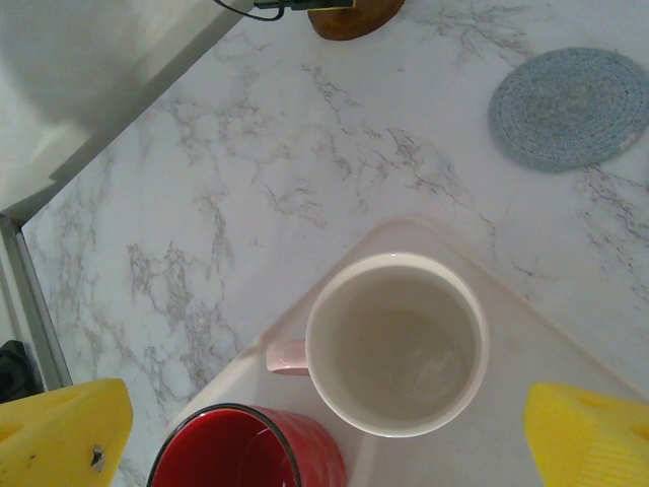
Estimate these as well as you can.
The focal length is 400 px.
**Question:** I need the 3D location of the red cup in the camera's coordinate frame (x right, y down, z forward). What is it in mm?
**Answer:** (-61, 127, 254)

